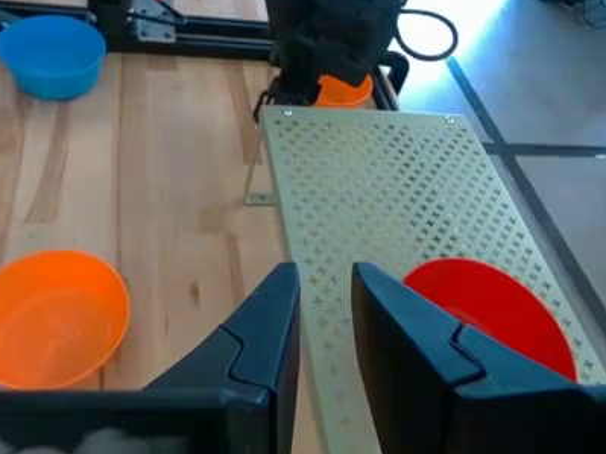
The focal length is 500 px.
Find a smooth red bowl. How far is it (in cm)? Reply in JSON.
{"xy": [465, 286], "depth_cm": 33.9}
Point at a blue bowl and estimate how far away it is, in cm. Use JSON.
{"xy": [50, 47], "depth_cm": 62.8}
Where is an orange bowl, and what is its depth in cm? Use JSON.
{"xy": [46, 322], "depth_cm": 42.5}
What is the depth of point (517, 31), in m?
3.00
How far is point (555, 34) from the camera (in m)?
3.07
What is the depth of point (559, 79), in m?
2.73
